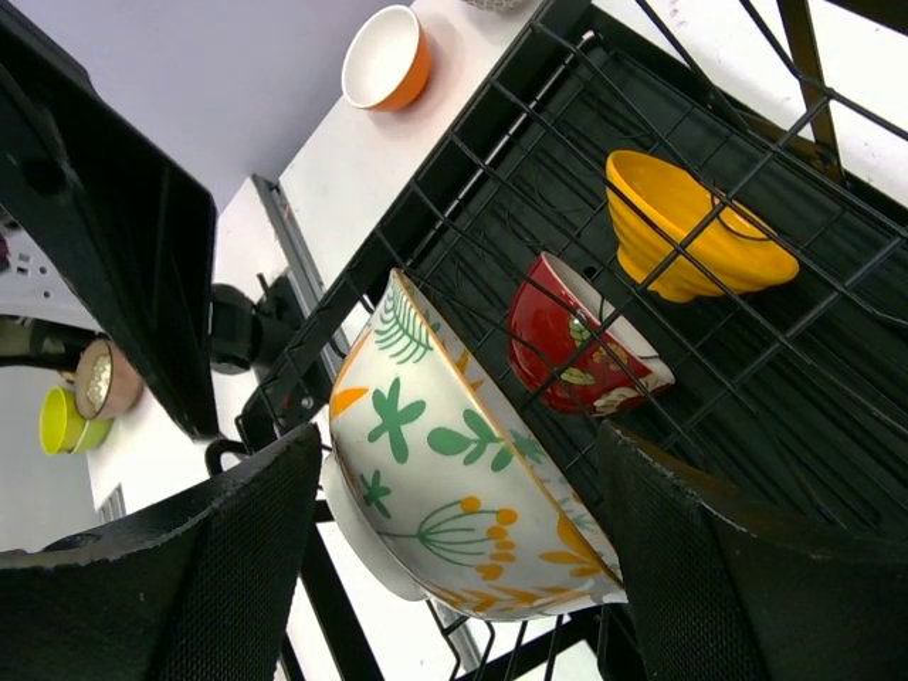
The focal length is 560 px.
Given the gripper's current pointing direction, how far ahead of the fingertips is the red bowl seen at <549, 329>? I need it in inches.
5 inches forward.

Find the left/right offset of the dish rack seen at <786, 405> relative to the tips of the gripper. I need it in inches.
It's 8 inches to the right.

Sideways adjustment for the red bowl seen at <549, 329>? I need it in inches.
Should be 2 inches to the right.

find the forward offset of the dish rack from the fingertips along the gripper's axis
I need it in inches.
The dish rack is 5 inches ahead.

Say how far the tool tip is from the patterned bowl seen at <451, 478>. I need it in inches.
I'd put it at 1 inch.

